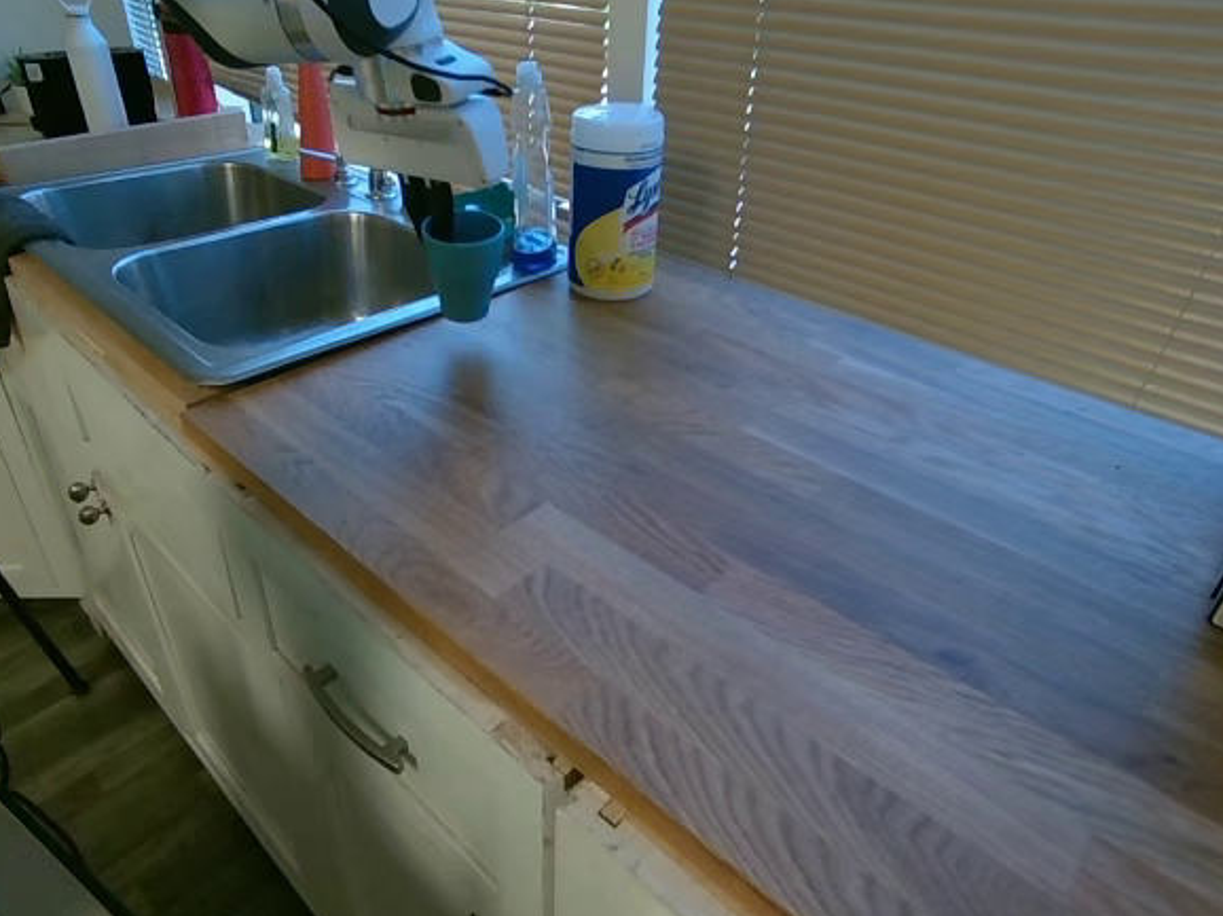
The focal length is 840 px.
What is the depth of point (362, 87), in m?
0.75
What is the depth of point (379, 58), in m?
0.72
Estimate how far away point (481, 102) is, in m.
0.74
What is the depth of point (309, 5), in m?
0.61
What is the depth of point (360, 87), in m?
0.75
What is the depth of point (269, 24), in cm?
63.6
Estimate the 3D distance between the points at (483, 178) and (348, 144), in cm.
17.3
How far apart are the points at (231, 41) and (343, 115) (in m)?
0.17
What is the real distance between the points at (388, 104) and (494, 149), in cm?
10.6
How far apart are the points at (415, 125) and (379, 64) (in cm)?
6.7
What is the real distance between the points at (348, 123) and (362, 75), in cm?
9.3
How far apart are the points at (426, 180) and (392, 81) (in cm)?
10.8
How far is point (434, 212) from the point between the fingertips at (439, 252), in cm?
5.5
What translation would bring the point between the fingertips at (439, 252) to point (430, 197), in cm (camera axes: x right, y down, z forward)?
-0.1, -4.4, -5.4
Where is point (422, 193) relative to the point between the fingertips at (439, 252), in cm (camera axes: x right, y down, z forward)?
-1.0, -4.9, -5.1
